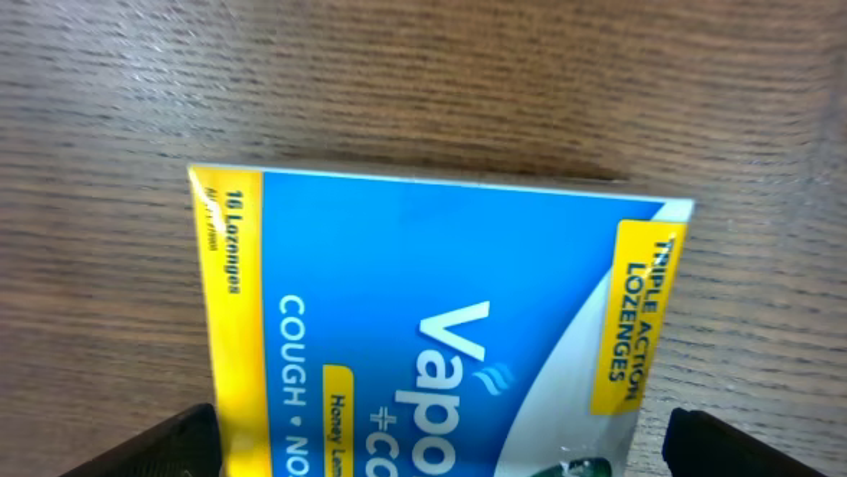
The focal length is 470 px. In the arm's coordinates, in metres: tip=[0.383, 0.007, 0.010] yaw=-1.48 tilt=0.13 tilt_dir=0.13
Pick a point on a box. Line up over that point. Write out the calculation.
Box: at (437, 301)
Spot straight below the gripper: (455, 429)
Error right in the picture ≈ -0.002 m
Error up in the picture ≈ 0.032 m
Picture right, in the arm's axes = (cos(yaw), sin(yaw)) = (cos(-1.48), sin(-1.48)) = (0.091, -0.996)
Picture up, in the arm's axes = (-sin(yaw), cos(yaw)) = (0.996, 0.091)
Move = error right · picture right + error up · picture up = -0.002 · (0.091, -0.996) + 0.032 · (0.996, 0.091) = (0.032, 0.005) m
New position = tip + move = (0.383, 0.007) + (0.032, 0.005) = (0.415, 0.012) m
Length of the move = √(0.032² + 0.005²) = 0.032 m
Lined up already (within 0.02 m)? 0.032 ≥ 0.02, so no
